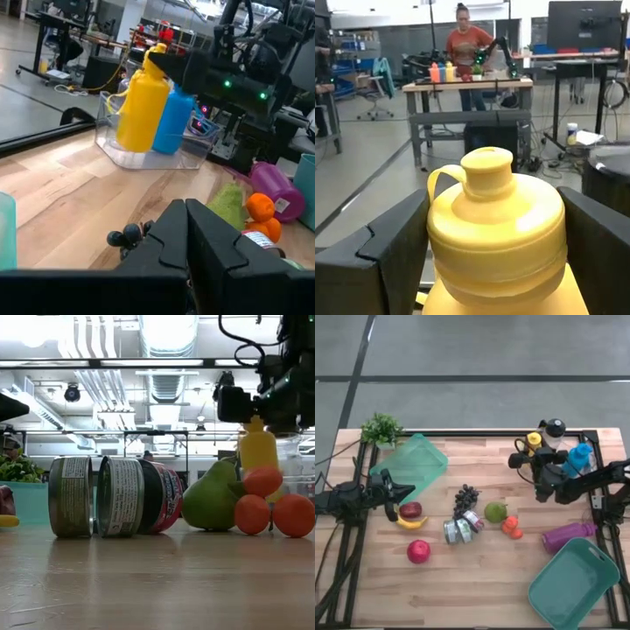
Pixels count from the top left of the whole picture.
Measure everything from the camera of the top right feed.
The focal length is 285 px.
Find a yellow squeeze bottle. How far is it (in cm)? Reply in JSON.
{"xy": [494, 218], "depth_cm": 8.3}
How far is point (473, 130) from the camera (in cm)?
251.0
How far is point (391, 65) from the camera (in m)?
5.511
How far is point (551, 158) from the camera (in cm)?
295.0
